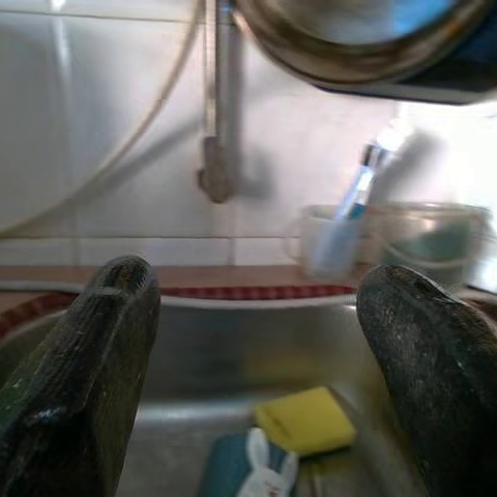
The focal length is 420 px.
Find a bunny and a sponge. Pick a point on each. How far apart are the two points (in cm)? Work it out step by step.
Bunny: pixel (261, 470), depth: about 33.0 cm
Sponge: pixel (307, 418), depth: about 44.8 cm
Offset across the image: about 5.8 cm
Depth offset = 44.8 - 33.0 = 11.8 cm
Distance = sqrt(offset across the image^2 + depth offset^2) = sqrt(5.8^2 + 11.8^2) = 13.1 cm
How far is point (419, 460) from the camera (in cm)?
7.5
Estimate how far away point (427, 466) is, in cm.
7.3
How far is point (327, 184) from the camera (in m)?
0.500
